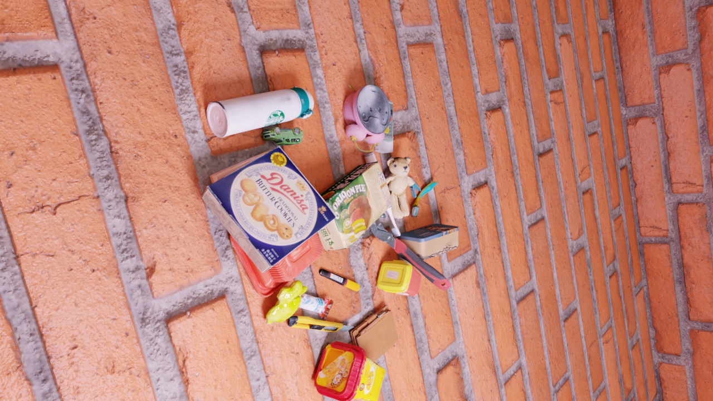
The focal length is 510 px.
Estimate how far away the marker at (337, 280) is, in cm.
116.6
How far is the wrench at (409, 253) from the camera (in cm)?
125.9
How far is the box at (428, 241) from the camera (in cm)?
134.2
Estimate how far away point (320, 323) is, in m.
1.105
